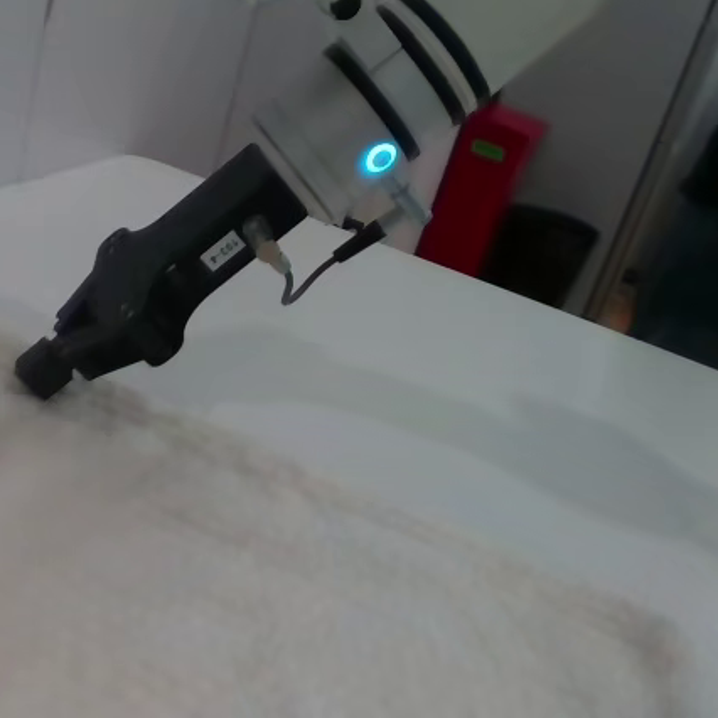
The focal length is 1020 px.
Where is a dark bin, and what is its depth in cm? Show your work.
Location: (546, 255)
Endpoints: (495, 234), (583, 271)
Apparent size = sqrt((583 - 495)**2 + (271 - 234)**2) = 95 px
Actual size ~ 23.4 cm
Depth = focal length * actual size / apparent size = 1020 * 23.4 / 95 = 251.2 cm
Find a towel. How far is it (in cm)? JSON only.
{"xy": [115, 568], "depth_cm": 37.0}
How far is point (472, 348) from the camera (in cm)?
66.7
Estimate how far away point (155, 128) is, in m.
0.90
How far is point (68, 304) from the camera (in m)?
0.46
